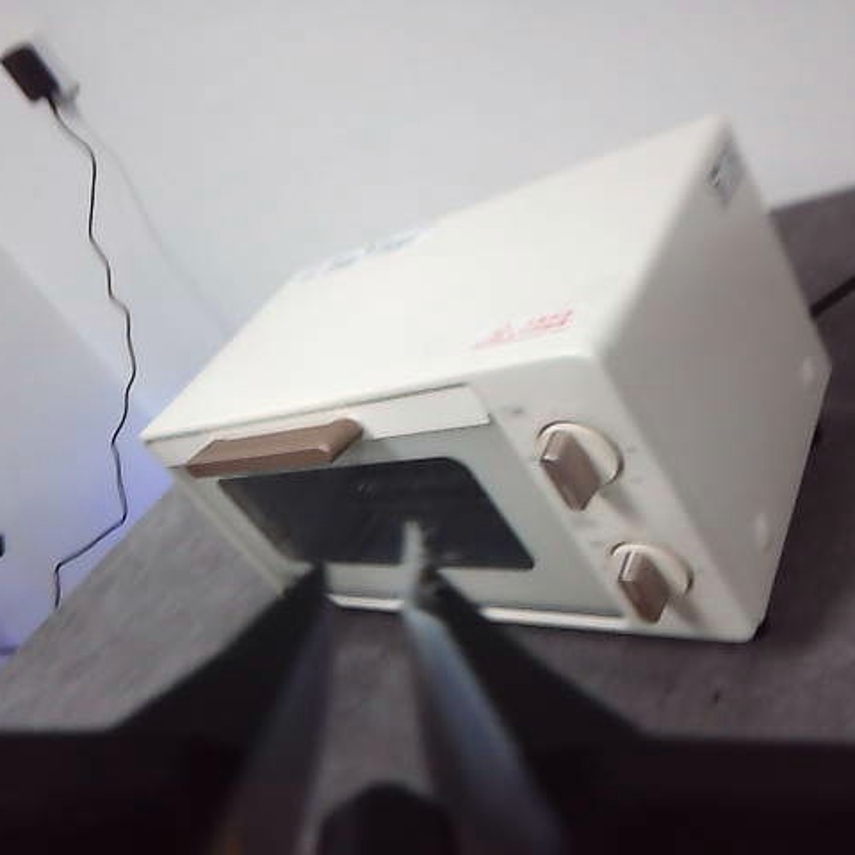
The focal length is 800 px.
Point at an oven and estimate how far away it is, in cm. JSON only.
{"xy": [558, 303], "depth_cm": 34.1}
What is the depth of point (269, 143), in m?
0.91
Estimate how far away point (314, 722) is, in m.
0.11
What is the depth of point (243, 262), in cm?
105.8
